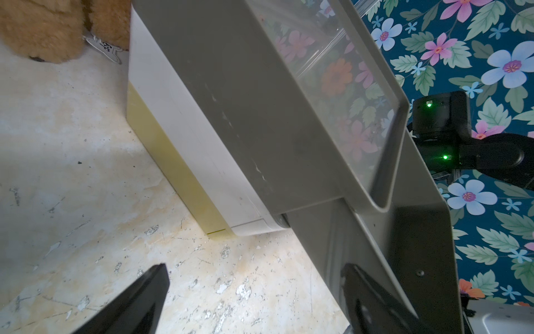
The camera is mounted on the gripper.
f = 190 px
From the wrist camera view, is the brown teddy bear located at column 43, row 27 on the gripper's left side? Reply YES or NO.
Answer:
YES
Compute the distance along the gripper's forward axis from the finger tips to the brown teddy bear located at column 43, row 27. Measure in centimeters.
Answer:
15.7
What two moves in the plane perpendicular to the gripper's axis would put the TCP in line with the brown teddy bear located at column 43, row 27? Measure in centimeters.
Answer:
left: 20.9, up: 12.2
